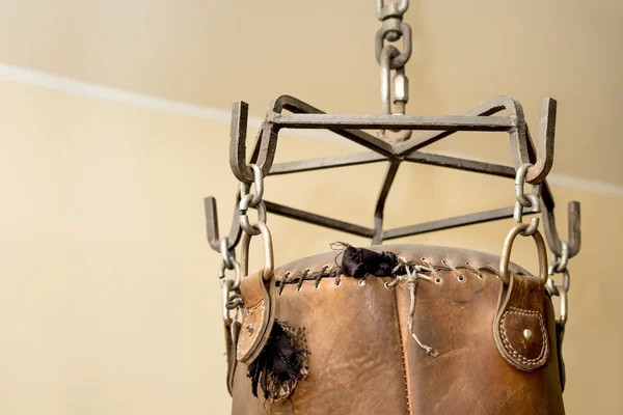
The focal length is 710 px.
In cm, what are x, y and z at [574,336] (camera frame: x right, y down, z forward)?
(66, 33, 180)

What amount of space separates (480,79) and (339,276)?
113 cm

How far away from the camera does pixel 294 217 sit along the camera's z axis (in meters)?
1.25

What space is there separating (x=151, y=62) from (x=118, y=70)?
2.9 inches

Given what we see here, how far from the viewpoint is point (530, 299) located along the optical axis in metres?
0.85

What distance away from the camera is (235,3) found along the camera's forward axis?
1.58 metres

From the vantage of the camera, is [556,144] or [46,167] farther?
[556,144]

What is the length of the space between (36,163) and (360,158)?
646 mm

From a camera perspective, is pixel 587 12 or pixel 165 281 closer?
pixel 165 281

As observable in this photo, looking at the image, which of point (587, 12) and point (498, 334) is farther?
point (587, 12)

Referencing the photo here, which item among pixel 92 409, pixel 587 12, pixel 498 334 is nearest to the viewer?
pixel 498 334

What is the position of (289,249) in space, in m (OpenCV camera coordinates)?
(-0.05, 0.10, 1.64)

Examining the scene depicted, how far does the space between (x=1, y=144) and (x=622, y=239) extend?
1.56m

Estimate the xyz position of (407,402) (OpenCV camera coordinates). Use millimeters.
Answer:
(107, 217, 797)

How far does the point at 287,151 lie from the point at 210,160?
0.19 metres

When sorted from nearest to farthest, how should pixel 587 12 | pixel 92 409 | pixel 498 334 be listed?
1. pixel 498 334
2. pixel 92 409
3. pixel 587 12

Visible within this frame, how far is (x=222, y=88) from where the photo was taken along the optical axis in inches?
64.0

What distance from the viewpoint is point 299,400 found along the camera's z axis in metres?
0.82

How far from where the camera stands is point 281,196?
5.46 feet

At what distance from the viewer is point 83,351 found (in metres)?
1.37

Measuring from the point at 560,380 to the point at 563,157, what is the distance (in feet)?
3.48

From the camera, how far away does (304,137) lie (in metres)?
1.71

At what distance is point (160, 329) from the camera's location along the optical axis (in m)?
1.46
